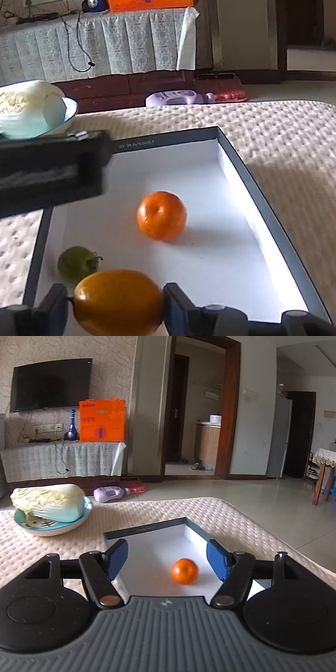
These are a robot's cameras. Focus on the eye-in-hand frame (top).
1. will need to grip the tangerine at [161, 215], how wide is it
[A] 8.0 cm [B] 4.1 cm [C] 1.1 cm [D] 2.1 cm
[B] 4.1 cm
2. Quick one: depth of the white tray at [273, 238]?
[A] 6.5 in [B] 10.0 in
[B] 10.0 in
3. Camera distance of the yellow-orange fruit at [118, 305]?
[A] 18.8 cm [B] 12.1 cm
[B] 12.1 cm
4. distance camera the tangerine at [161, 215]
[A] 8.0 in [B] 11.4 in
[B] 11.4 in
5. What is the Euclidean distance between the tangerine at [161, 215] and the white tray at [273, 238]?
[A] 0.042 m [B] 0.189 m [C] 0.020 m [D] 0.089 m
[D] 0.089 m
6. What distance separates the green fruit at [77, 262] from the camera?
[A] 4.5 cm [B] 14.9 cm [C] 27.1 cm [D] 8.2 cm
[C] 27.1 cm
